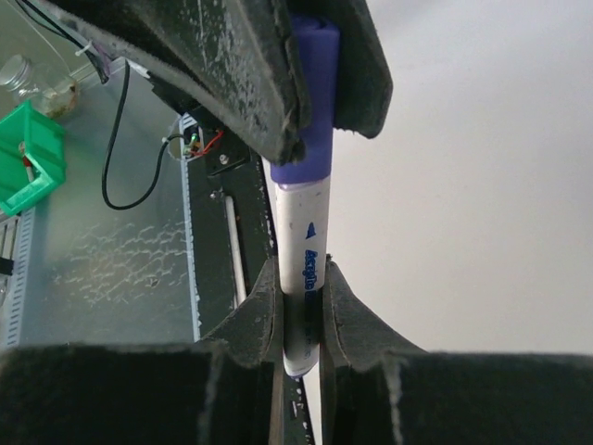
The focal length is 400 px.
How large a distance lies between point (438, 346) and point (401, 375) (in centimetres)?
38.8

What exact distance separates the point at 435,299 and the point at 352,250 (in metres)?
0.106

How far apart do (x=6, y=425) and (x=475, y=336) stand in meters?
0.402

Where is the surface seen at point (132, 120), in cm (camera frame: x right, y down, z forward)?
(-29.5, -18.4, 72.6)

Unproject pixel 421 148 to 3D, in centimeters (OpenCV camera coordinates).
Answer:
(14.7, -8.7, 46.6)

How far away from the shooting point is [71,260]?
0.657m

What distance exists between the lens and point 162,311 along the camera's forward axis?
0.537 meters

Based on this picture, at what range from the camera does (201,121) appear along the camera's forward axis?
59.8cm

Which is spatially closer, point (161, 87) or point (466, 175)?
point (466, 175)

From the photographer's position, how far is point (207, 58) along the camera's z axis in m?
0.078

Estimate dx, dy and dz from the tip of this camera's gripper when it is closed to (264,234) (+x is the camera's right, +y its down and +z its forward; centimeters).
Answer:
(-4.4, -0.2, 36.7)

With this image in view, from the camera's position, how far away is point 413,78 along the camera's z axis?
1.661ft

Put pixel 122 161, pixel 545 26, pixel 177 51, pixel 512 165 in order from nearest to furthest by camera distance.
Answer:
pixel 177 51 < pixel 512 165 < pixel 545 26 < pixel 122 161

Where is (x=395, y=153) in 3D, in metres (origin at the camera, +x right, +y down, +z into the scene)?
(0.119, -0.083, 0.479)

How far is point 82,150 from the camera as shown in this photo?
2.483 feet

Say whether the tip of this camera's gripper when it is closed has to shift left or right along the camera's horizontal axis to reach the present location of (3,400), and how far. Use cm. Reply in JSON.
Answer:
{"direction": "left", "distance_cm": 2.7}

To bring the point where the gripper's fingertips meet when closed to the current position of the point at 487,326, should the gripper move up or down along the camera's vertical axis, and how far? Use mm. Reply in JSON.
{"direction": "down", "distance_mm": 82}

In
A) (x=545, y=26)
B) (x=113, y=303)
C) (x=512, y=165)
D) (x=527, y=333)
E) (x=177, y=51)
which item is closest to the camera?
(x=177, y=51)

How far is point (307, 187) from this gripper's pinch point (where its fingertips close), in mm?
67

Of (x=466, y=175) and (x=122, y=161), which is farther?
(x=122, y=161)

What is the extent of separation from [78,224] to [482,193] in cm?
62.5

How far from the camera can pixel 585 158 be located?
15.18 inches

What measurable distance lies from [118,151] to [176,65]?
0.691 meters

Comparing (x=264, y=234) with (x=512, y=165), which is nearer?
(x=512, y=165)

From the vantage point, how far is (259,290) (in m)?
0.109

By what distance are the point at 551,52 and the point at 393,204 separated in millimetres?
249

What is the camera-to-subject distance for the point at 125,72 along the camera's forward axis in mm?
772
